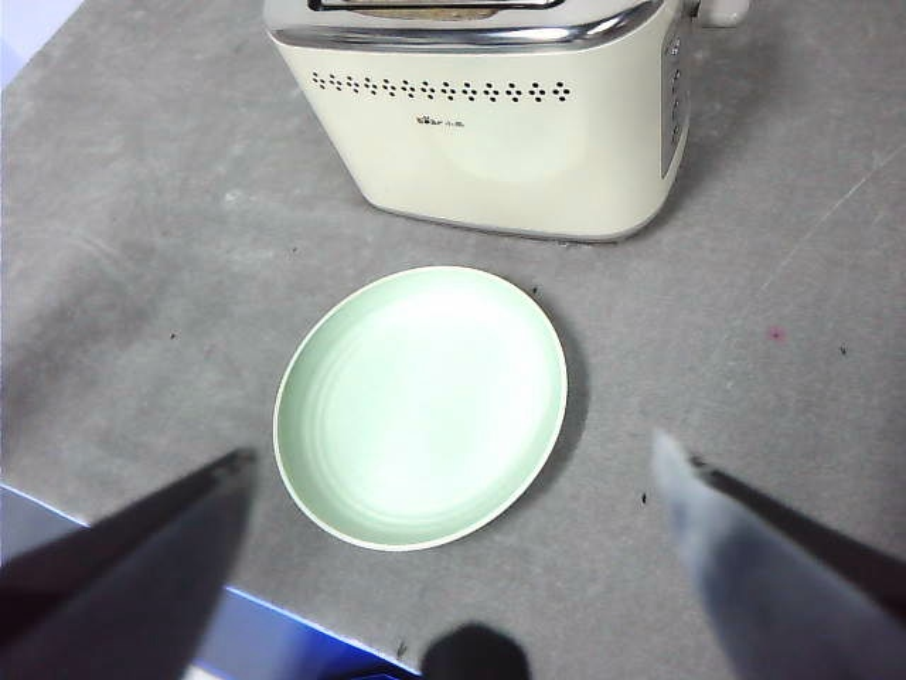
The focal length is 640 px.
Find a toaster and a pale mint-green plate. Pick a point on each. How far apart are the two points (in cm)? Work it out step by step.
Toaster: pixel (520, 116), depth ≈ 36.4 cm
Pale mint-green plate: pixel (419, 410), depth ≈ 43.4 cm
Offset in the image plane ≈ 18.6 cm
Depth offset = 43.4 - 36.4 = 7.0 cm
Straight-line distance = sqrt(offset in the image plane^2 + depth offset^2) = sqrt(18.6^2 + 7.0^2) = 19.9 cm
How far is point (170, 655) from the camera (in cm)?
9.9
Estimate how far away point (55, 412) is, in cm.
51.8
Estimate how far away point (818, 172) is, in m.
0.447
